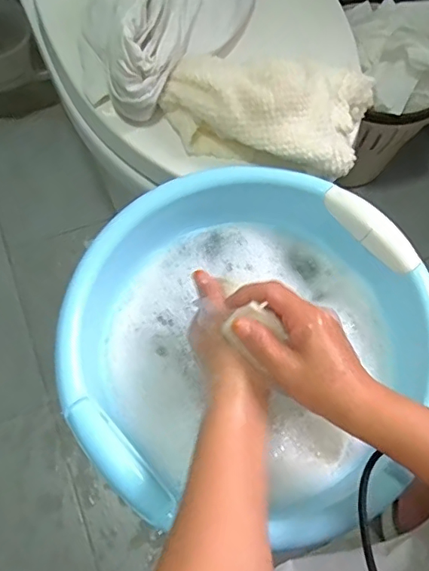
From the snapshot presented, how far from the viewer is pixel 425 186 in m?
1.06

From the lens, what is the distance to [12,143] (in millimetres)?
1107

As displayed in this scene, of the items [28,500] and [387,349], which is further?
[28,500]

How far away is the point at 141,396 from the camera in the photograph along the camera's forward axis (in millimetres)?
503

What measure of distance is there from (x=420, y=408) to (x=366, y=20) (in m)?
0.69

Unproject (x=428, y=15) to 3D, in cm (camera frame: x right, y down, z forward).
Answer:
(33.8, -42.6, 80.6)

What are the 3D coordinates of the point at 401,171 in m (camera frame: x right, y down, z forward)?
(0.386, -0.236, 1.059)

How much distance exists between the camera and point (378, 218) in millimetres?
510

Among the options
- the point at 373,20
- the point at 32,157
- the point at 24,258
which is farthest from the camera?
the point at 32,157

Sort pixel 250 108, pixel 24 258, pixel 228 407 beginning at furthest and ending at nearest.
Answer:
pixel 24 258 > pixel 250 108 > pixel 228 407

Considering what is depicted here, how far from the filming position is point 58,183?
110.2cm

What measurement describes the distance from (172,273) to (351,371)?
0.24m

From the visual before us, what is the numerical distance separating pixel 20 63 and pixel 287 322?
0.87 m

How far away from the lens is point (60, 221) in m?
1.06

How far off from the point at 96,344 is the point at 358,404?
0.26 m

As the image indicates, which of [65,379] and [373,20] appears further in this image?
[373,20]

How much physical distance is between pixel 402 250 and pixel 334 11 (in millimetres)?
349

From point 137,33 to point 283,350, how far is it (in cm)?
35.2

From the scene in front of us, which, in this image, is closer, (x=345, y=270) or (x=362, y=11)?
(x=345, y=270)

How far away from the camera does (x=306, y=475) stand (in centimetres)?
47.4

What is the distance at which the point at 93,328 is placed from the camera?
51.8 centimetres

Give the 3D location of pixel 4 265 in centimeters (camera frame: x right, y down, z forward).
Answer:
(-38.2, -3.6, 96.1)

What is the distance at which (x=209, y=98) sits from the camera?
1.687 feet
